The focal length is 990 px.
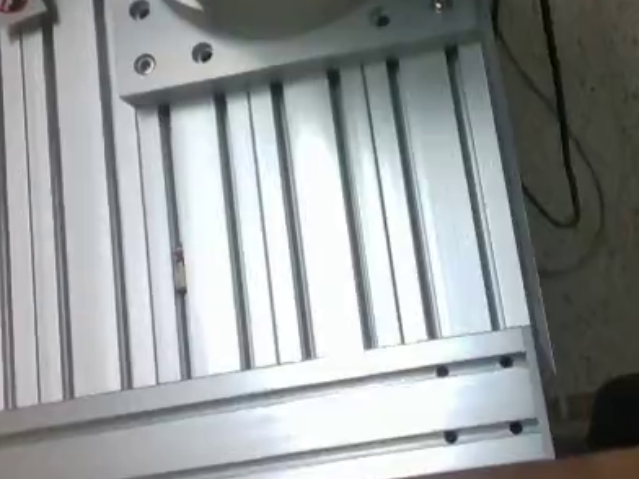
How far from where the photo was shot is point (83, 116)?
1.714ft

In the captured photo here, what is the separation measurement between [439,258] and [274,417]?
10.6cm

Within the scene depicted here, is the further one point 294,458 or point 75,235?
point 75,235

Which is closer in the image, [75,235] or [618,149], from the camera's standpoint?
[75,235]

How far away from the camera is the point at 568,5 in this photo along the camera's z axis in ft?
4.19

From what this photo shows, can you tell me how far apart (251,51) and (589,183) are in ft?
2.75

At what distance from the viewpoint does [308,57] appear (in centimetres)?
47.4

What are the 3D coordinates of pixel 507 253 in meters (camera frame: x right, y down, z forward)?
(0.086, 0.007, 0.454)

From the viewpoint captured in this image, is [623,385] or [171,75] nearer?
[171,75]

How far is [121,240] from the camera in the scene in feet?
1.66

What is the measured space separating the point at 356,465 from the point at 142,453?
0.10 meters

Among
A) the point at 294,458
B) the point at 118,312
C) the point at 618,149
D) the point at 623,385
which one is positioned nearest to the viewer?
the point at 294,458

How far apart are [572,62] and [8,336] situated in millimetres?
930

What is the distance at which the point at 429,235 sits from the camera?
467 millimetres

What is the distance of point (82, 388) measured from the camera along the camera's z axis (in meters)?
0.50

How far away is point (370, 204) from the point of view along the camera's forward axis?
47.7 cm

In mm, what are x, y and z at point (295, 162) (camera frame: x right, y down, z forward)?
(-12, -38, 489)

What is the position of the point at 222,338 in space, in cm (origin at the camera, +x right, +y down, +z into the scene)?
(-4.6, 4.7, 48.2)

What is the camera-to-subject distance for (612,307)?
120.0 cm

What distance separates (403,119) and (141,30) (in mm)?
136

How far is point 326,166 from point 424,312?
8.5 cm

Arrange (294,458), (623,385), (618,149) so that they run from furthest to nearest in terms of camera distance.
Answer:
(618,149)
(623,385)
(294,458)

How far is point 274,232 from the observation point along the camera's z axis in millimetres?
485
